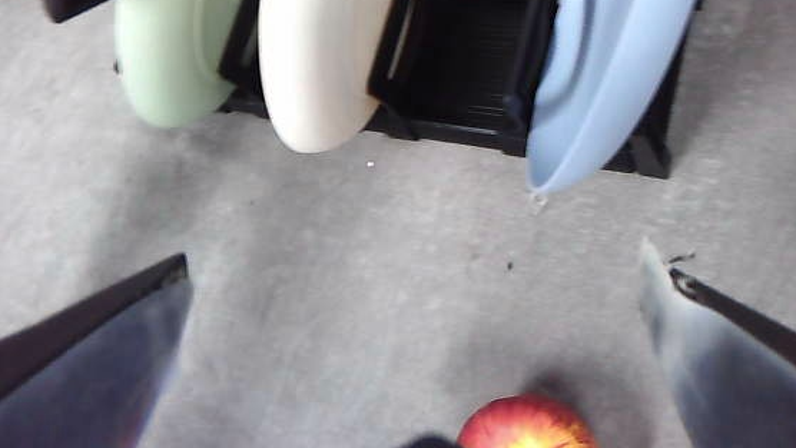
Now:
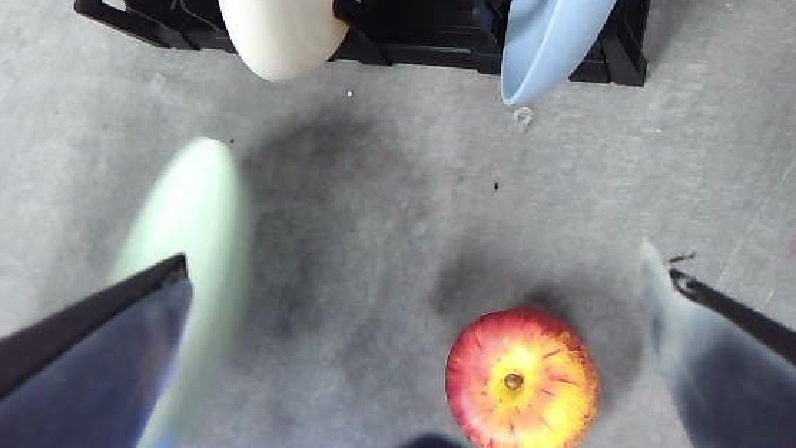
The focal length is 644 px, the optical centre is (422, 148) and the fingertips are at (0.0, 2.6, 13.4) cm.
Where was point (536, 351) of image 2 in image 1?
[545, 442]
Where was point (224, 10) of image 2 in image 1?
[264, 80]
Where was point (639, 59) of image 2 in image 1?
[663, 151]
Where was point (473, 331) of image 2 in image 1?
[482, 417]
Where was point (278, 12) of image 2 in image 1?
[315, 88]
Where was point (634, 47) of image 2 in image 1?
[658, 140]
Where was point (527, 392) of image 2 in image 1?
out of view
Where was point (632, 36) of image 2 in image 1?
[656, 128]
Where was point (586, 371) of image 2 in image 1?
out of view
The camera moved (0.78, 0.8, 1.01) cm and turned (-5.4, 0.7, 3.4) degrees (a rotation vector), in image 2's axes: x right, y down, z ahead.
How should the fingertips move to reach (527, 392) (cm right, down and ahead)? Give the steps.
Match in image 1: out of view, so can't triangulate
Estimated depth ≈ 29.3 cm
Right of the camera = (x - centre x) × depth / focal length = (527 - 422) × 29.3 / 644 = 4.8 cm
Down from the camera = (y - centre y) × depth / focal length = (392 - 148) × 29.3 / 644 = 11.1 cm
Offset = (right, down, depth) - fingertips = (4.8, 11.1, 29.3) - (0.0, 2.6, 13.4) = (4.8, 8.5, 15.9) cm
Between the fingers? no
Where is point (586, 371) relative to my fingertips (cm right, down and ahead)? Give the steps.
Match in image 1: out of view, so can't triangulate
Estimated depth ≈ 29.8 cm
Right of the camera = (x - centre x) × depth / focal length = (586 - 422) × 29.8 / 644 = 7.6 cm
Down from the camera = (y - centre y) × depth / focal length = (371 - 148) × 29.8 / 644 = 10.3 cm
Offset = (right, down, depth) - fingertips = (7.6, 10.3, 29.8) - (0.0, 2.6, 13.4) = (7.6, 7.7, 16.4) cm
Between the fingers? no
